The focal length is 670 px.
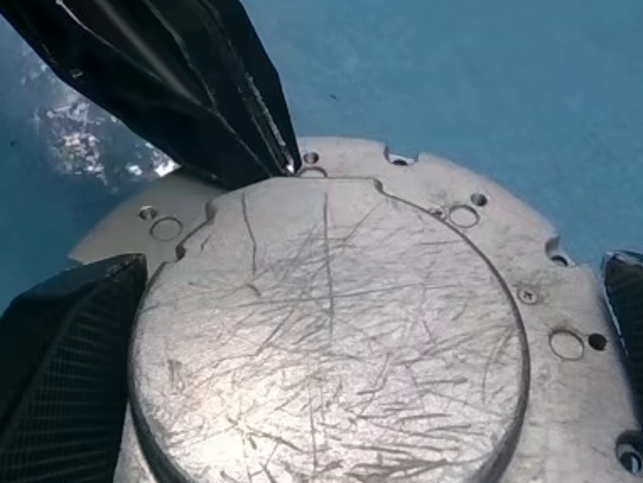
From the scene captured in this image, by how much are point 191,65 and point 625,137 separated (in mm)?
150

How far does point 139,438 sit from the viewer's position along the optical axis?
3.36 inches

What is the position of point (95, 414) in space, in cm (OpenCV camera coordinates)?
(-2.7, 2.1, 8.1)

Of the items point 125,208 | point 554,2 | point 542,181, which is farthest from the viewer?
point 554,2

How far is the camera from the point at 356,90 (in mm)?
200

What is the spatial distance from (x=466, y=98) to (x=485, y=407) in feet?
0.454

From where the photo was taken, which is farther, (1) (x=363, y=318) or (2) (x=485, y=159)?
(2) (x=485, y=159)

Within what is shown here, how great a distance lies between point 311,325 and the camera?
9.2 centimetres

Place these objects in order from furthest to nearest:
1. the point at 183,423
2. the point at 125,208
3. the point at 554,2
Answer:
the point at 554,2
the point at 125,208
the point at 183,423

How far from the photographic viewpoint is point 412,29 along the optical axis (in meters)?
0.221

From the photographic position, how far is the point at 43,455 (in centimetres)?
6.8

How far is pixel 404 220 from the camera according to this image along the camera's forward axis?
103 mm

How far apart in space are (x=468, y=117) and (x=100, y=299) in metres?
0.144

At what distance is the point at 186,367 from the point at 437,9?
18.0 centimetres

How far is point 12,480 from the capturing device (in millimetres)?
63

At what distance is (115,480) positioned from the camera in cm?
8.4

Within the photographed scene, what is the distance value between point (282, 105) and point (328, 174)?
0.016 m

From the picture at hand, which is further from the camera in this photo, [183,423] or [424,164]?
[424,164]

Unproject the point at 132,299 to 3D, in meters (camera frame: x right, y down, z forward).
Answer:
(-0.027, 0.008, 0.094)

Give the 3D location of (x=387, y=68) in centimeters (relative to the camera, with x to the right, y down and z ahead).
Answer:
(2.1, -5.4, 20.8)

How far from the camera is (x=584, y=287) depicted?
0.103m

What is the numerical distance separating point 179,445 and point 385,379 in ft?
0.088

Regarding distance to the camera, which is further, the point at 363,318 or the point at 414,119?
the point at 414,119
